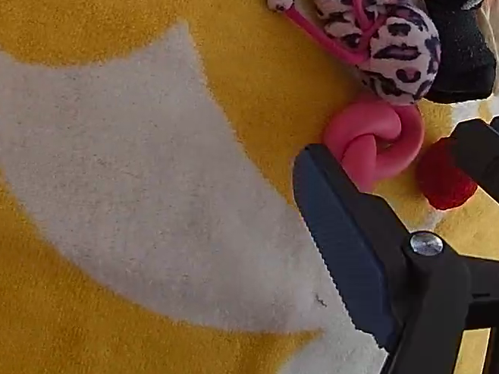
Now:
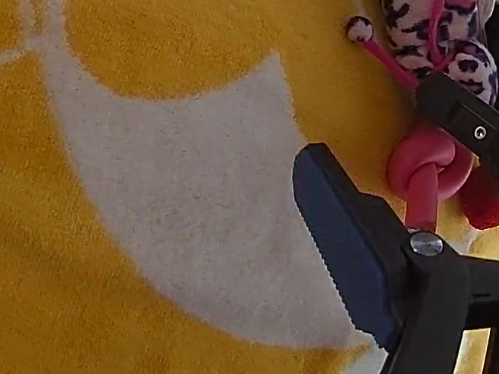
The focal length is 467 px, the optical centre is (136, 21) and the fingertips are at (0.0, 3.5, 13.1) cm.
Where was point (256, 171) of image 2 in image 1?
[166, 140]
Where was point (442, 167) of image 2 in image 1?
[386, 140]
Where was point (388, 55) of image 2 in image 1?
[315, 24]
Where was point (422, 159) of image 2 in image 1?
[357, 130]
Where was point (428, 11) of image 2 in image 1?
out of view
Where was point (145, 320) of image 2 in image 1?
[55, 287]
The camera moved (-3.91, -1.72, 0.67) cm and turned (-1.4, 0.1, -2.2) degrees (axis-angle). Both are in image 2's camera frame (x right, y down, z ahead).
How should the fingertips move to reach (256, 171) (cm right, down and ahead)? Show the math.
In image 1: (166, 140)
Lens distortion: too large to triangulate
Estimated depth ≈ 18.0 cm
Right of the camera ≈ 4.9 cm
Down from the camera ≈ 6.1 cm
From the fingertips = (right, down, depth) − fingertips = (4.9, 6.1, 18.0) − (0.0, 3.5, 13.1) = (4.9, 2.6, 4.9) cm
Is that point where the fingertips would close? no
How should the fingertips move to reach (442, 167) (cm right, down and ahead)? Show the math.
In image 1: (386, 140)
Lens distortion: too large to triangulate
Estimated depth ≈ 20.1 cm
Right of the camera ≈ 16.2 cm
Down from the camera ≈ 7.7 cm
From the fingertips = (right, down, depth) − fingertips = (16.2, 7.7, 20.1) − (0.0, 3.5, 13.1) = (16.2, 4.2, 7.0) cm
Is that point where the fingertips would close? no
